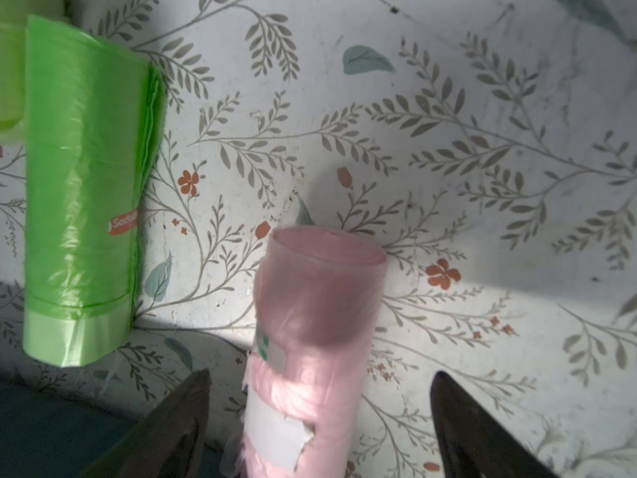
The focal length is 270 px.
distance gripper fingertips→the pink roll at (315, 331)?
2 cm
